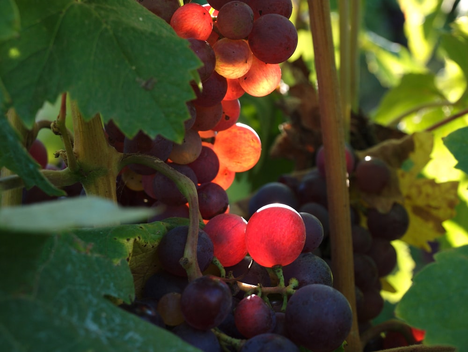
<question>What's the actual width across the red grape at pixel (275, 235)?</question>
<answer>About 1.8 cm</answer>
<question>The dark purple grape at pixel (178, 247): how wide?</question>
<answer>About 1.6 cm</answer>
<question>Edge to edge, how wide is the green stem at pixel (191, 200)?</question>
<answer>About 0.3 cm</answer>
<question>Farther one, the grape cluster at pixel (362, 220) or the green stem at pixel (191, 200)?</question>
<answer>The grape cluster</answer>
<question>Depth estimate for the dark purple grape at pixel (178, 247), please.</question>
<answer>About 22.4 cm</answer>
